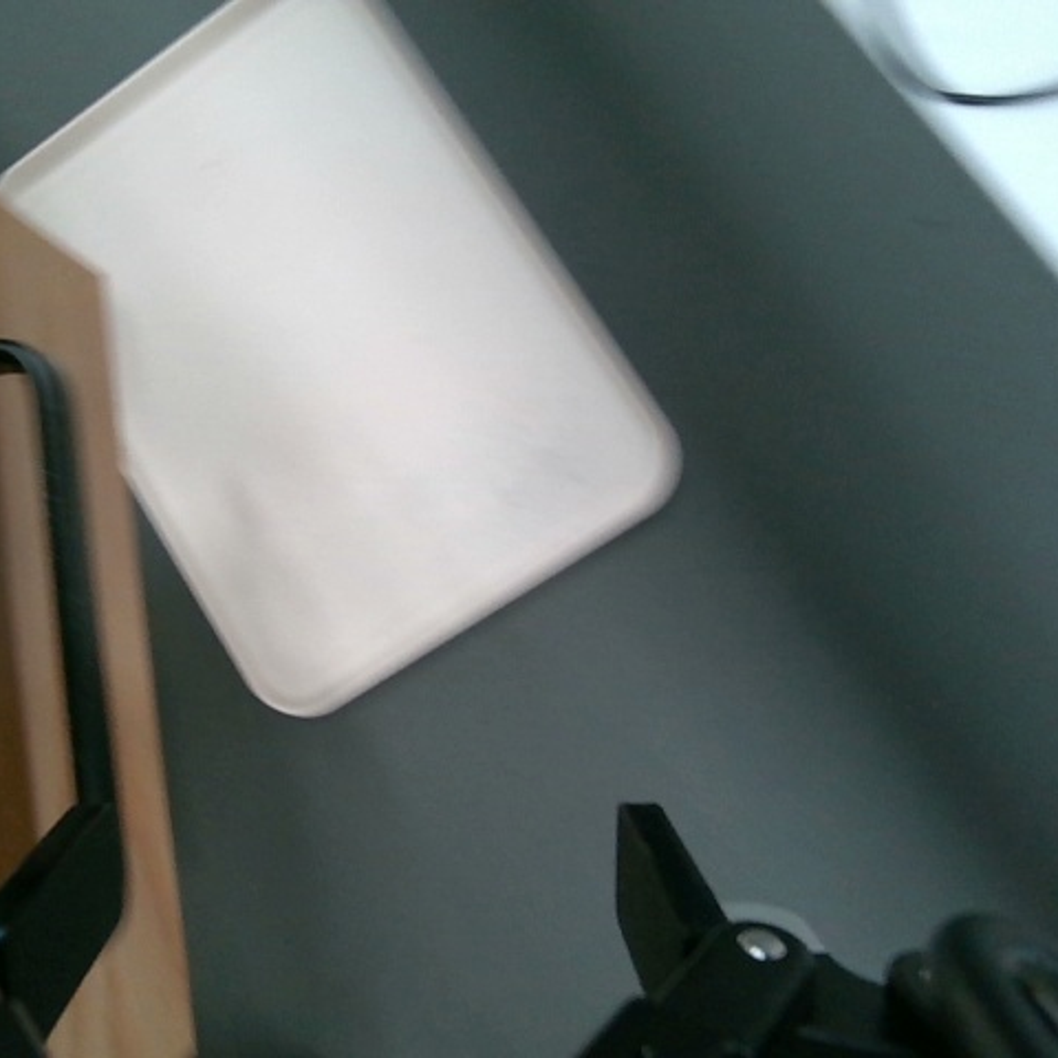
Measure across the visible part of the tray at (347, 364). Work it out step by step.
Actual size: about 39.7 cm
Edge pixels: (152, 61), (492, 610)
Size in pixels = sqrt((492 - 152)^2 + (610 - 61)^2) = 646 px
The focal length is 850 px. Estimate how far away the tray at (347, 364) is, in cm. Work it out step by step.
Distance = focal length * actual size / size in pixels = 850 * 39.7 / 646 = 52.2 cm
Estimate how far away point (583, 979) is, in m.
0.46
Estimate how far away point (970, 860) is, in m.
0.43
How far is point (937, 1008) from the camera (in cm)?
8.5
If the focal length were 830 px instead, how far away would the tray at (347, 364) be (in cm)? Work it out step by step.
Distance = focal length * actual size / size in pixels = 830 * 39.7 / 646 = 51.0 cm
